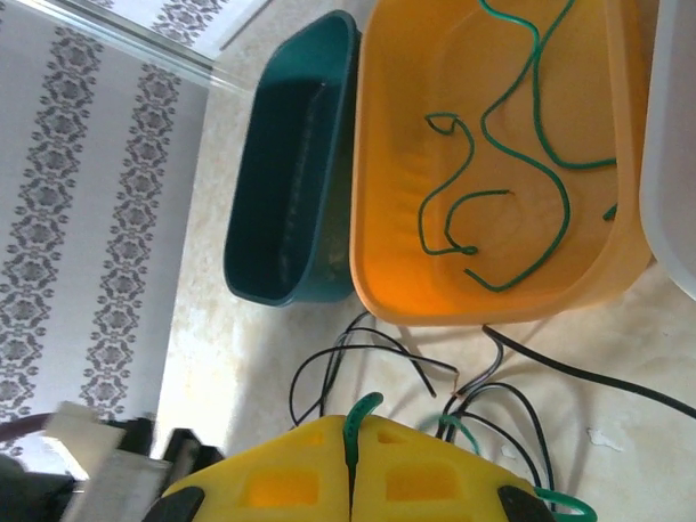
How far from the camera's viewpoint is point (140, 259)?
773 millimetres

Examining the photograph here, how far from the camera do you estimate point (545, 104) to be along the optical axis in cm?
26.9

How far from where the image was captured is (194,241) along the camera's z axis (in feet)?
2.347

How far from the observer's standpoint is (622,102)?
0.571 ft

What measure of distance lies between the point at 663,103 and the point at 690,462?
0.148m

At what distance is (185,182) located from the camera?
2.724ft

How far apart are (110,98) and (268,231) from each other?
0.499m

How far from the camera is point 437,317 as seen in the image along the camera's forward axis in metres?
0.224

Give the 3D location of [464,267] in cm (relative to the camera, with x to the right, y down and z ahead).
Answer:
(7.6, 0.4, 29.3)

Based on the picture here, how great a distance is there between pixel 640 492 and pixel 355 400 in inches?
7.94

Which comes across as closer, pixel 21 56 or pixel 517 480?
pixel 517 480

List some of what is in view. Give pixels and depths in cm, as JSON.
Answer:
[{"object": "teal bin", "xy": [285, 162], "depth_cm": 47.0}, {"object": "orange bin", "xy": [388, 219], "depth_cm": 30.3}]

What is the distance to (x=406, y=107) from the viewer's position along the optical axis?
33.1 centimetres

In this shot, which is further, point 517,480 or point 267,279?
point 267,279

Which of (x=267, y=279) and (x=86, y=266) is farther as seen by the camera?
(x=86, y=266)

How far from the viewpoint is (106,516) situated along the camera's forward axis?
5.98 inches

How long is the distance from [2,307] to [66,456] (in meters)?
0.623

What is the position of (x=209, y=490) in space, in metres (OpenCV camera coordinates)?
(-0.020, 0.032, 0.062)
